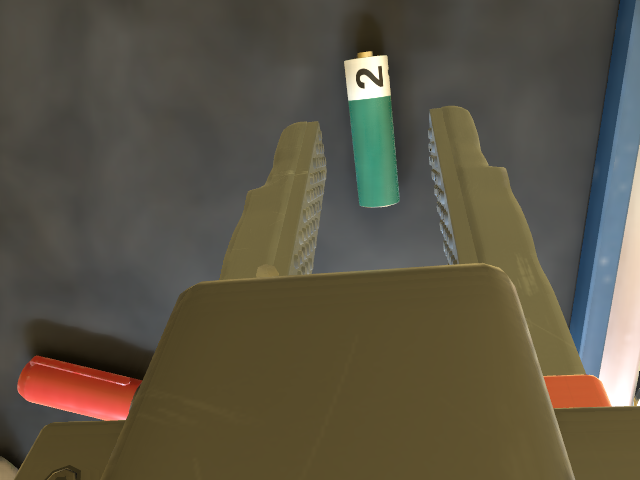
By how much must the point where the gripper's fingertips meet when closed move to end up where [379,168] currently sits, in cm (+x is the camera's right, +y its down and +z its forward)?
(0.3, 0.6, 1.9)

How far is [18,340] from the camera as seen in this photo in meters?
0.236

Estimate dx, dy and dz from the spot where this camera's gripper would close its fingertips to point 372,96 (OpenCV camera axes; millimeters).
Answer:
(0, -16, 13)

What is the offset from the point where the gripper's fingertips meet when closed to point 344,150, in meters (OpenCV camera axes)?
(-0.008, -0.002, 0.032)

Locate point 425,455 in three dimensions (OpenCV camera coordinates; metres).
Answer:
(0.007, 0.013, 0.035)

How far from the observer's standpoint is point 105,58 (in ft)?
0.652

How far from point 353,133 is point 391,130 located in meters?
0.012

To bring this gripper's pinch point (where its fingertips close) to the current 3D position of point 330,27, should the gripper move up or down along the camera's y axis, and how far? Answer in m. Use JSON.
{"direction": "up", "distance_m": 0.042}

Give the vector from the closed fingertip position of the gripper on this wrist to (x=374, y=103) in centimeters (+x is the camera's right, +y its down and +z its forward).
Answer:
(0.1, -1.4, 1.3)

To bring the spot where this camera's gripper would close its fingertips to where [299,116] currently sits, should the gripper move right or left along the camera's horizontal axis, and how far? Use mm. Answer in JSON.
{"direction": "left", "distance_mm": 24}

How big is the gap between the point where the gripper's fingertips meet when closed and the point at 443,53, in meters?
0.045

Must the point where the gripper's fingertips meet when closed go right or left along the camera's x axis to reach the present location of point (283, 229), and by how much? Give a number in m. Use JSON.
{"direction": "left", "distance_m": 0.024}

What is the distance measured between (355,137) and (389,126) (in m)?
0.012

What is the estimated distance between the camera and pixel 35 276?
22.7 centimetres

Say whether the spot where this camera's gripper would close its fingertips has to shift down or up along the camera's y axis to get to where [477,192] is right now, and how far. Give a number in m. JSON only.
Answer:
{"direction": "down", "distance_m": 0.019}

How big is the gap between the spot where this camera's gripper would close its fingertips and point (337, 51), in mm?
43

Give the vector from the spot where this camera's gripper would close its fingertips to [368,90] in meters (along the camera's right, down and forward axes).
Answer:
(-0.001, -0.018, 0.012)

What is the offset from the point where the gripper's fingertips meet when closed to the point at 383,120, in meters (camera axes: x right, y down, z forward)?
(0.004, -0.009, 0.016)

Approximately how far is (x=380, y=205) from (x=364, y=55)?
4.8 cm

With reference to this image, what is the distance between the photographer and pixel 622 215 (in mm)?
182
